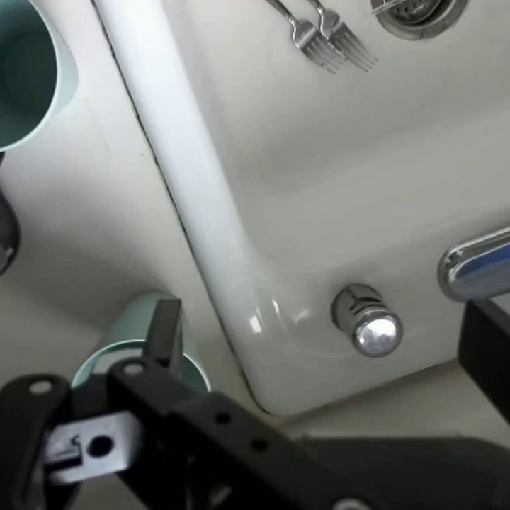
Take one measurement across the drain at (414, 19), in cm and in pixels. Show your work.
Real size ≈ 8.7 cm
Opposite edges: (379, 19), (457, 19)
Apparent size = 457 - 379 = 78 px
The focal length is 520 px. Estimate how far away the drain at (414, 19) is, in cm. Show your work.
Distance from the camera = focal length × real size / apparent size = 520 × 8.7 / 78 = 58.0 cm
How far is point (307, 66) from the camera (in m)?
0.573
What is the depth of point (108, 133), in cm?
39.9
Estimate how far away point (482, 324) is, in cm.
14.7
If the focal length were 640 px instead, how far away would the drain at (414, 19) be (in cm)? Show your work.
Distance from the camera = focal length × real size / apparent size = 640 × 8.7 / 78 = 71.4 cm
